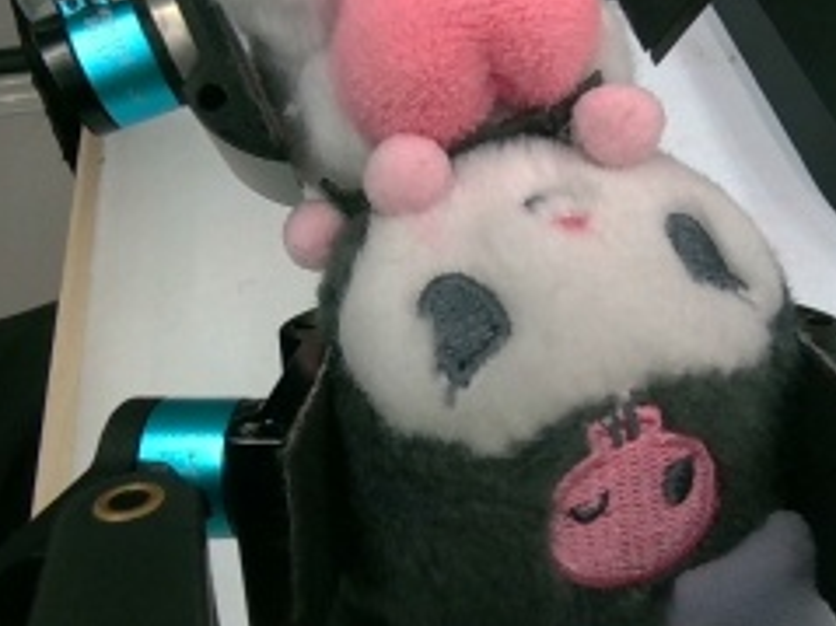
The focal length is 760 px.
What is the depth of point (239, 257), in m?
0.305
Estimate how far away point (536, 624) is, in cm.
6.8
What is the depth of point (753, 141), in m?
0.335
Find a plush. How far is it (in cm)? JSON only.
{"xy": [554, 557], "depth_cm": 6.6}
